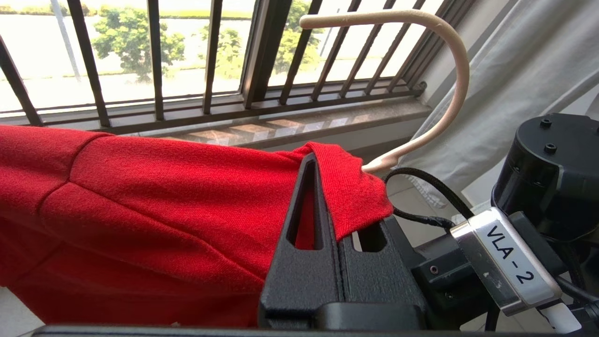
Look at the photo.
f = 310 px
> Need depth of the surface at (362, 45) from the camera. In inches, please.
It's 41.6 in away.
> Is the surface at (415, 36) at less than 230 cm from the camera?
yes
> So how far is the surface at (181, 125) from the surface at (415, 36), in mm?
Somewhere around 914 mm.
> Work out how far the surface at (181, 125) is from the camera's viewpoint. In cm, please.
Its depth is about 87.7 cm.
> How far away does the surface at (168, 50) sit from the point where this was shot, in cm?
Depth: 74.5 cm.
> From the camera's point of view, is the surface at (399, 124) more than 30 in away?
yes
